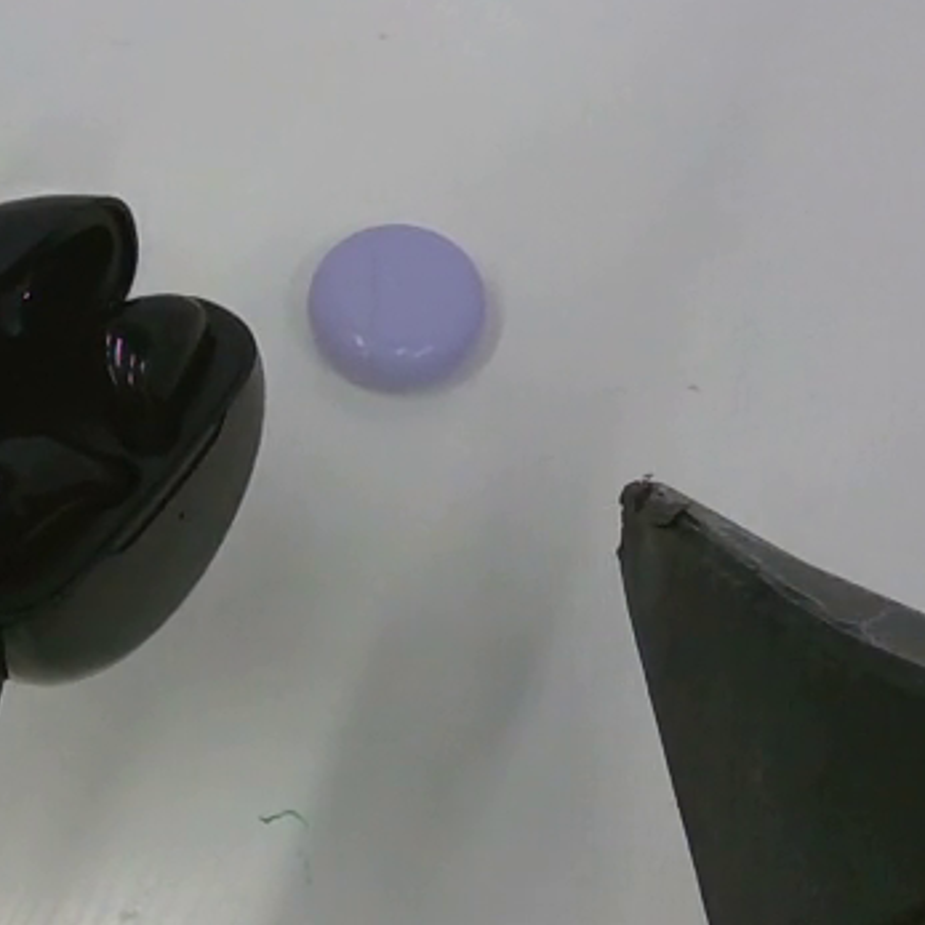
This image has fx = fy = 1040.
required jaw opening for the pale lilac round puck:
0.05 metres
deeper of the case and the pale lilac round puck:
the pale lilac round puck
